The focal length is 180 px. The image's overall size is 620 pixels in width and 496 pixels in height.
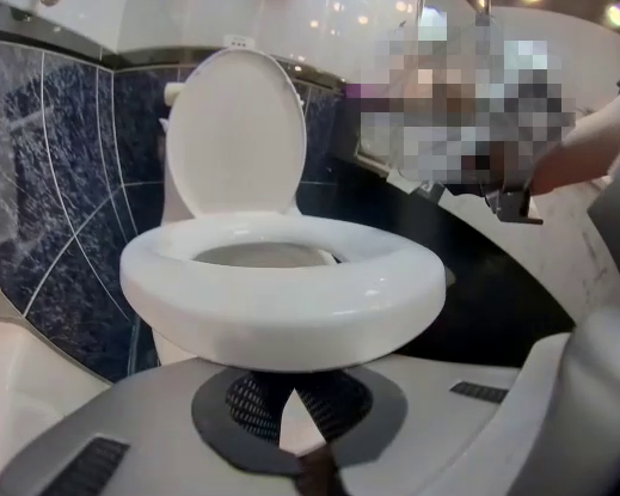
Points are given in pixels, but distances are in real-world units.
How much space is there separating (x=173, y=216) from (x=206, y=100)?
316mm

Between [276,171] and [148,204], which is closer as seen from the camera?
[276,171]

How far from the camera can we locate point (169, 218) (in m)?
0.420

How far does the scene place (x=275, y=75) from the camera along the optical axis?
348mm

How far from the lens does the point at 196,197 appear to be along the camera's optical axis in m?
0.389

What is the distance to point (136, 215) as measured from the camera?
53.7 centimetres

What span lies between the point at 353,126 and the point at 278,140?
1.060ft

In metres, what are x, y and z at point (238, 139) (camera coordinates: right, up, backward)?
(-0.173, 0.271, -0.384)

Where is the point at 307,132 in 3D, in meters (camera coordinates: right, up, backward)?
(-0.002, 0.471, -0.660)

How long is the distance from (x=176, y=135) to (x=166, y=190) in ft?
0.627

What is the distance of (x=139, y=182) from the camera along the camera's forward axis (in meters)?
0.475

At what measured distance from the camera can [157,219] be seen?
23.22 inches

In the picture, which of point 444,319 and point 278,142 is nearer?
point 278,142

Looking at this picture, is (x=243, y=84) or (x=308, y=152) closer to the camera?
(x=243, y=84)

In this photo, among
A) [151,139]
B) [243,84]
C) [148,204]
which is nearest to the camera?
[243,84]

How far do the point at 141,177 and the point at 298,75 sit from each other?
2.243ft

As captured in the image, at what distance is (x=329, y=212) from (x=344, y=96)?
56.2cm

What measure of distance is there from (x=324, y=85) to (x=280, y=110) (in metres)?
0.344

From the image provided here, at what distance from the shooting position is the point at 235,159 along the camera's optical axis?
40.2 centimetres

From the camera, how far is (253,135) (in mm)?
398

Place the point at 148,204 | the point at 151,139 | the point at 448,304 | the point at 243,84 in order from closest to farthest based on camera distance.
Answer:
the point at 243,84
the point at 151,139
the point at 148,204
the point at 448,304

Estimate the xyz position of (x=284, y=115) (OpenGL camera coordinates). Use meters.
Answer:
(-0.059, 0.350, -0.408)

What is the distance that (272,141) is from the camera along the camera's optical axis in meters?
0.426
